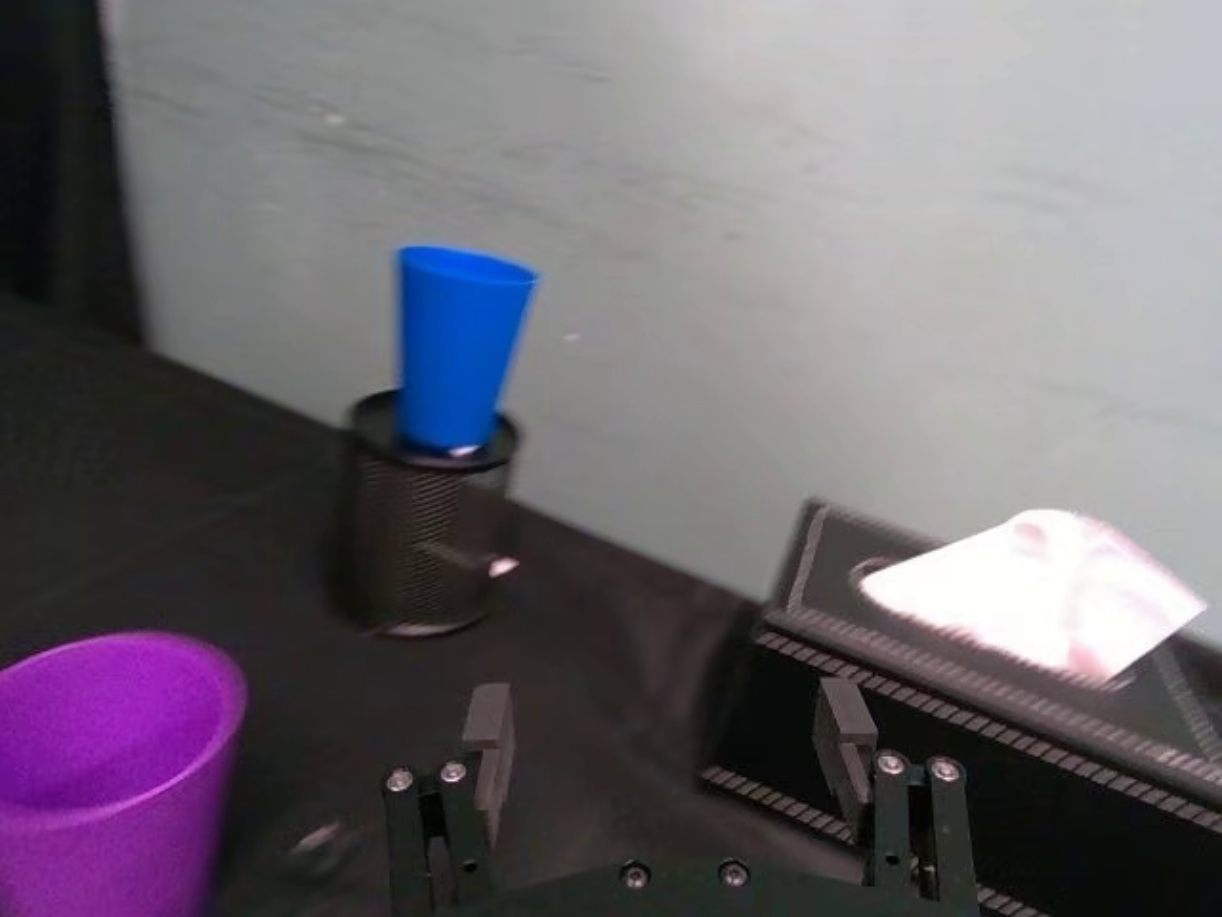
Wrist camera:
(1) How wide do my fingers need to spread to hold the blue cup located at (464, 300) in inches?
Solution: 1.9
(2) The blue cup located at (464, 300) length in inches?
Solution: 3.7
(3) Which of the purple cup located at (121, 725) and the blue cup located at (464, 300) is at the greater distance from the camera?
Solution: blue cup
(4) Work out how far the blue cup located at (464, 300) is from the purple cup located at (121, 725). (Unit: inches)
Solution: 7.5
